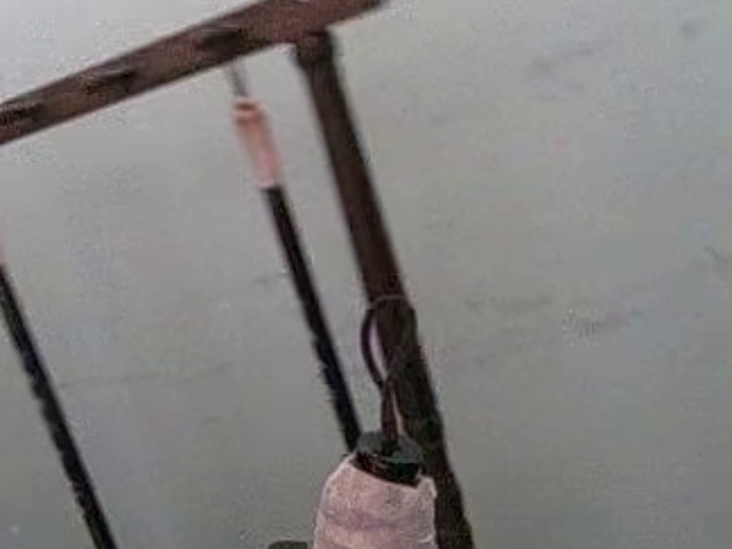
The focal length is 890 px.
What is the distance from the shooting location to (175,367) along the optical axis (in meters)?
0.517

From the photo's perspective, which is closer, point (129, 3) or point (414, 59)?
point (414, 59)

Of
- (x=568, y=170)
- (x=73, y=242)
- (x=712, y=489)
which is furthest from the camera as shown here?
(x=73, y=242)

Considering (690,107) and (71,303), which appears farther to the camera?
(71,303)

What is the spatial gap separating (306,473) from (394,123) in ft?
0.692

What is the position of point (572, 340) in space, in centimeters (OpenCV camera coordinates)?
(9.6, 3.1, 43.1)

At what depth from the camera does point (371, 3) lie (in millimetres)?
245

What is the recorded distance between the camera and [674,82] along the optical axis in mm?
378

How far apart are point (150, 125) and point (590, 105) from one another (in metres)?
0.222

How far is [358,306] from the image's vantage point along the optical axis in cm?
46.3

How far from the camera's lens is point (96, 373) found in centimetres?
54.0

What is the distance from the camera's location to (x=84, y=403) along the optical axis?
1.813 ft

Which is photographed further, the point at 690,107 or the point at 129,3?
the point at 129,3

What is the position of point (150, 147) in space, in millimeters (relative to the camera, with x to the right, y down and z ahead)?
(-116, -68, 469)

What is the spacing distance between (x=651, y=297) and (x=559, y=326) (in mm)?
44

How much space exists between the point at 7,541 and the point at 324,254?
35.7 centimetres

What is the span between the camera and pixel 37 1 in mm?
458

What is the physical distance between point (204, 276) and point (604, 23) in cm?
24.1

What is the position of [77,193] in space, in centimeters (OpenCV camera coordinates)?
(-16.5, -4.7, 49.6)

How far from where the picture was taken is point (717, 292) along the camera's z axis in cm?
40.3

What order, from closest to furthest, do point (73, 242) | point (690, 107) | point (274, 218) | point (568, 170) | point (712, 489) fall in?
point (274, 218) → point (690, 107) → point (568, 170) → point (712, 489) → point (73, 242)

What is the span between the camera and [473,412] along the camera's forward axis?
1.514ft

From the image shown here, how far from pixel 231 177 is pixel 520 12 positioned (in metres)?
0.165
